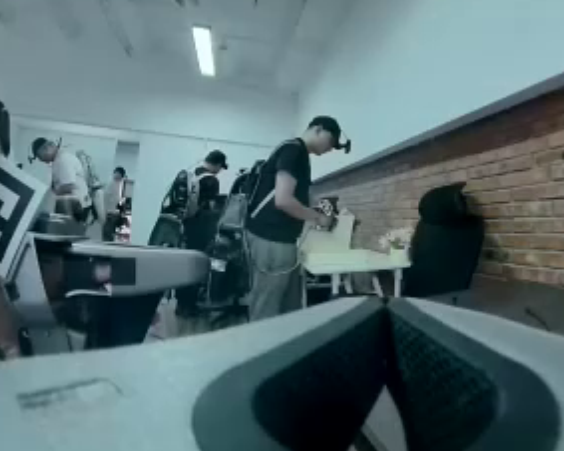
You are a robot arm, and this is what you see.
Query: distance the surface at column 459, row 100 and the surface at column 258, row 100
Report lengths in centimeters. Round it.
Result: 399 centimeters
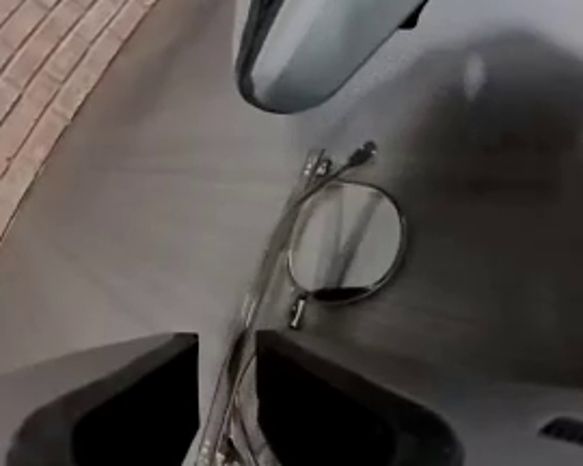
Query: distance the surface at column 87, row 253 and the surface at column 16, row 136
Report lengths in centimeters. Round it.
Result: 46 centimeters
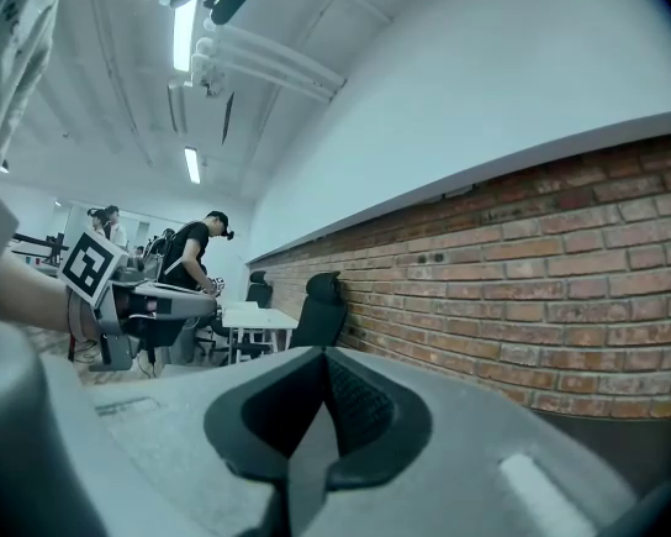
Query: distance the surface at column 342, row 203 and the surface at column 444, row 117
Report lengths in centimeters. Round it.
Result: 64 centimeters
